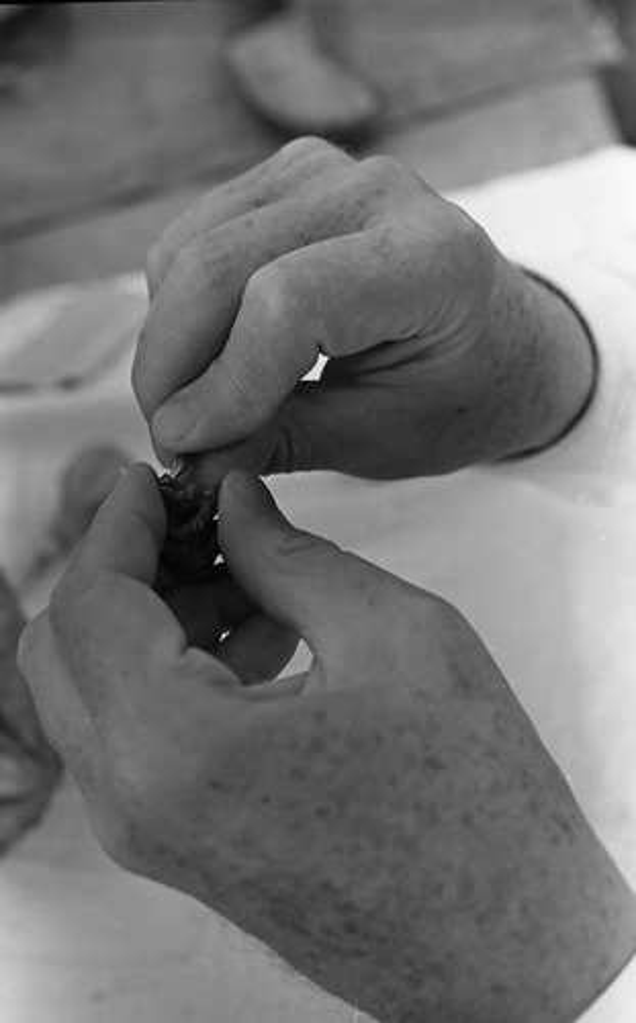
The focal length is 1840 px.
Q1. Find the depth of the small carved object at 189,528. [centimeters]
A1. It's roughly 39cm from the lens.

